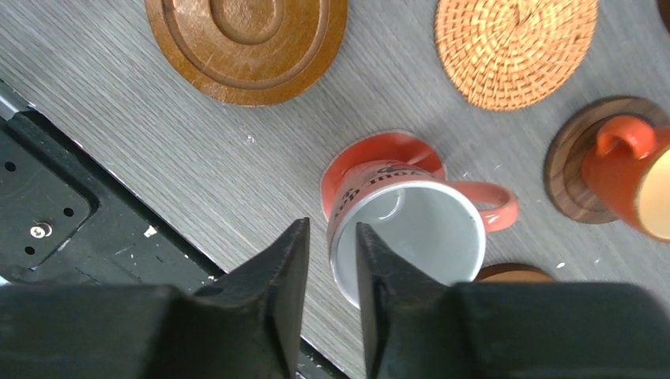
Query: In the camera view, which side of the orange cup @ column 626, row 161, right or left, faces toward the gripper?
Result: left
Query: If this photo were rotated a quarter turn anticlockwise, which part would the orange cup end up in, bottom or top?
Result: top
